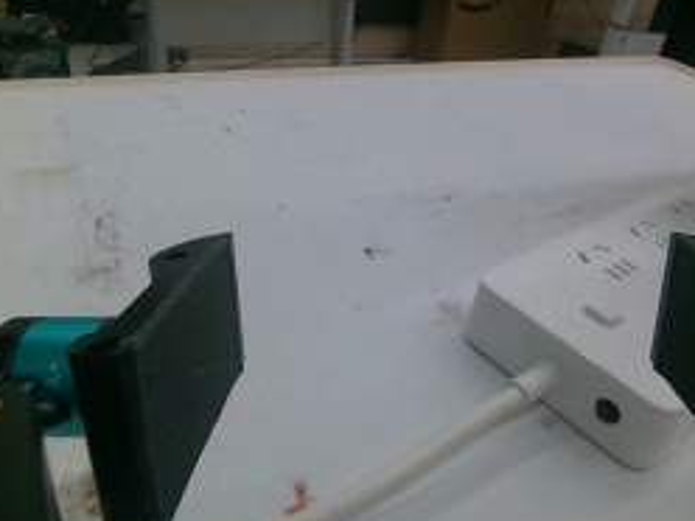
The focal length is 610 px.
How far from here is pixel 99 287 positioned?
258mm

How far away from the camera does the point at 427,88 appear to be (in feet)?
1.648

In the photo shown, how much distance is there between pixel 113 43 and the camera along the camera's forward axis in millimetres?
2558

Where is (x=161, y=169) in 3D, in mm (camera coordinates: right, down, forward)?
(-102, -50, 346)

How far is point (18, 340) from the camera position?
78 millimetres

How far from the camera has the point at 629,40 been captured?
6.972 ft

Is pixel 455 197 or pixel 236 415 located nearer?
pixel 236 415

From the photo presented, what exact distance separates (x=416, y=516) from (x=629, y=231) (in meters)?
0.170

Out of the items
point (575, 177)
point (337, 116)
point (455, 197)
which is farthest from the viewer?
point (337, 116)

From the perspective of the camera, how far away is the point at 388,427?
0.680 ft

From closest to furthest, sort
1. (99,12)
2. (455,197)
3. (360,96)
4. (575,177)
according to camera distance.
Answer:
(455,197)
(575,177)
(360,96)
(99,12)

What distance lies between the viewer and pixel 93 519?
0.174m

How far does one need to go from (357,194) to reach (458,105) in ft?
0.590

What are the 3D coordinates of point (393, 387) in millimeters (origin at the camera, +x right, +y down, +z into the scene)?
(17, 47, 222)

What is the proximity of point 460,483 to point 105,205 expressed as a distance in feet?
0.719

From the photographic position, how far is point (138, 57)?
2.240m

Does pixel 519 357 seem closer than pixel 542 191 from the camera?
Yes

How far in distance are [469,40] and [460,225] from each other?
2471 mm

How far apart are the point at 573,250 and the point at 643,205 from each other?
0.229ft

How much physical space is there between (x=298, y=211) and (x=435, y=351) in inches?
4.63

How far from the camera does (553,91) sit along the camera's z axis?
1.746ft

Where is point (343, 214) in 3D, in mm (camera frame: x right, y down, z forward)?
(-2, -24, 322)

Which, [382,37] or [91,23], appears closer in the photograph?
[91,23]
